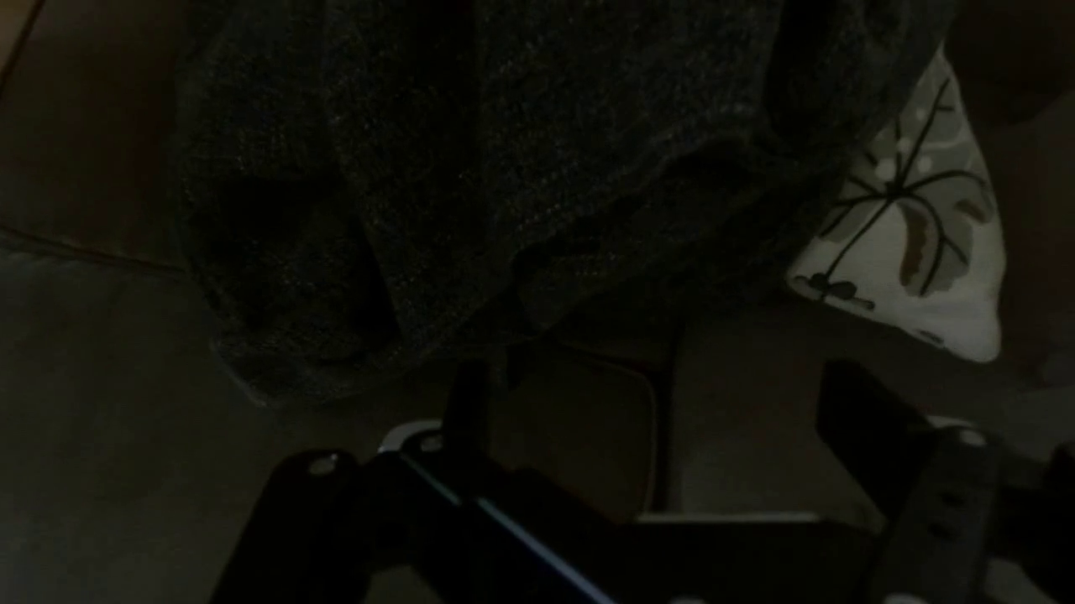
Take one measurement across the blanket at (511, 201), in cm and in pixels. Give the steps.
True size ≈ 33.4 cm
Opposite edges: (179, 201), (830, 201)
Apparent size = 830 − 179 = 651 px
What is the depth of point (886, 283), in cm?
30.6
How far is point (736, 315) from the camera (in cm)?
47.0
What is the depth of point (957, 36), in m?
0.383
